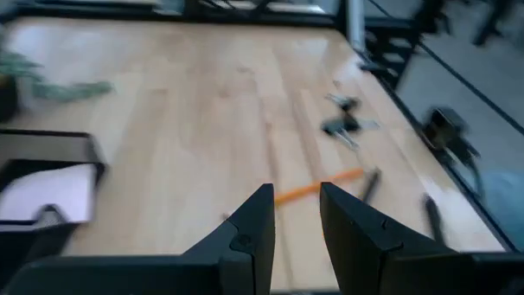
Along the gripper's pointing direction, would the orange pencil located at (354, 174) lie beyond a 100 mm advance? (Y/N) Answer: Y
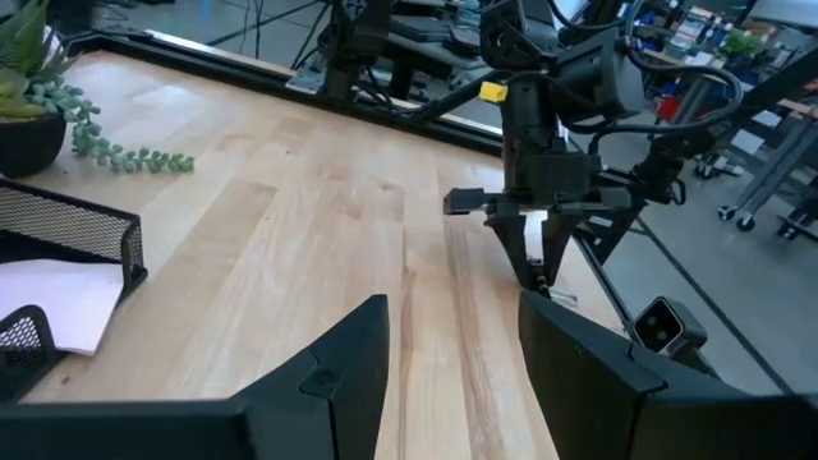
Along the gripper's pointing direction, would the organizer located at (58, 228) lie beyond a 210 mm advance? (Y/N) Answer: N
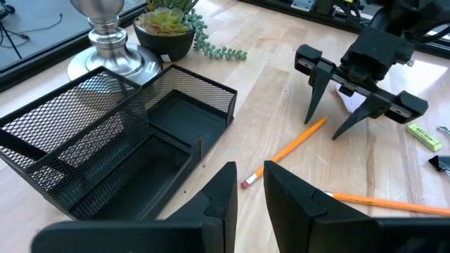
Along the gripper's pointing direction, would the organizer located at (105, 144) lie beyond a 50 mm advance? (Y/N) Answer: Y
